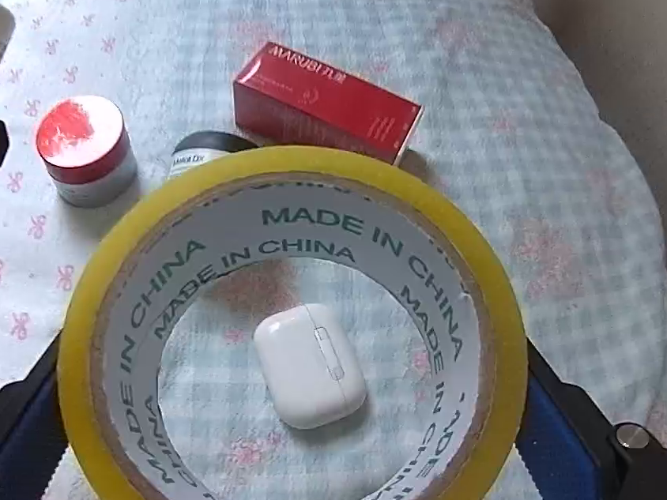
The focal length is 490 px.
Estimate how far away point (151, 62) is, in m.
0.326
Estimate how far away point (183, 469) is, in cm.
8.9
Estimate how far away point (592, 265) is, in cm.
25.5
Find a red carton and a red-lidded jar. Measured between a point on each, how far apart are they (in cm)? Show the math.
Red carton: at (290, 98), depth ≈ 26.3 cm
Red-lidded jar: at (84, 140), depth ≈ 24.5 cm
Difference in the image plane ≈ 11.4 cm
Depth difference = 26.3 - 24.5 = 1.8 cm
Distance = √(difference in the image plane² + depth difference²) = √(11.4² + 1.8²) = 11.5 cm
